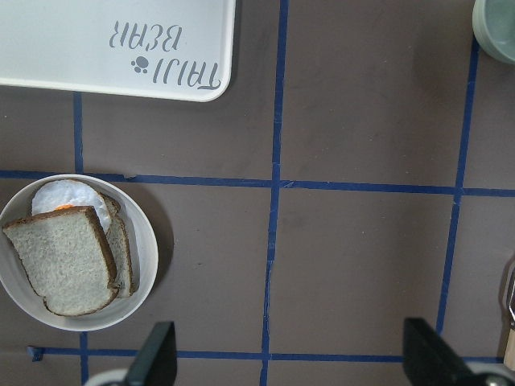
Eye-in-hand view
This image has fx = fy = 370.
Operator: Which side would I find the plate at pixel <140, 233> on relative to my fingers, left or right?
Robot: Hmm, left.
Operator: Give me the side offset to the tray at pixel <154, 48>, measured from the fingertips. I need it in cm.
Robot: Roughly 13.6cm to the left for the tray.
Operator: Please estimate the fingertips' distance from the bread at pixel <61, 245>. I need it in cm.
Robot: Estimated at 36.5cm.
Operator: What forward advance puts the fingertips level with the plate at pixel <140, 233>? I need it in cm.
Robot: The plate at pixel <140, 233>: 31.5cm.
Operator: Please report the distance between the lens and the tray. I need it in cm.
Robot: 44.1cm or so.
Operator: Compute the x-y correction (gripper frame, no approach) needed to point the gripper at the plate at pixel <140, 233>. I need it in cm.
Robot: Move 16.4cm to the left and 2.9cm down.
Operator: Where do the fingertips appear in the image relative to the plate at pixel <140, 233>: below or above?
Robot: The fingertips appear below the plate at pixel <140, 233> in the image.
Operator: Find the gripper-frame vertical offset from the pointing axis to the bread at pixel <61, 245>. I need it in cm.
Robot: You'd move 3.4cm down.
